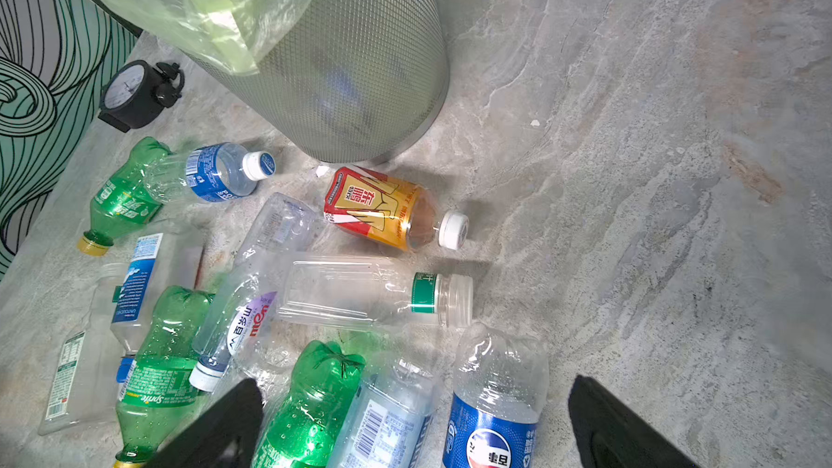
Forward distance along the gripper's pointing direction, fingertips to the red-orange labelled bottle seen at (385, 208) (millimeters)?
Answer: 184
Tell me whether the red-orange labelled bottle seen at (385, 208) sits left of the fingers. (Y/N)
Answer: Y
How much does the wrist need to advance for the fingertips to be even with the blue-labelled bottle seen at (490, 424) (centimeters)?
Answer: 5.6
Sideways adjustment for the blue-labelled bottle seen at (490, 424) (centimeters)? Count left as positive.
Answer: -5.0
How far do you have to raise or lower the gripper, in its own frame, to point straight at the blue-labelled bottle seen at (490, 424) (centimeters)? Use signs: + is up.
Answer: -10.7
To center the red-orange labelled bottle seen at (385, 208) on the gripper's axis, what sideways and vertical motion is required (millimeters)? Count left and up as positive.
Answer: (20, -28)
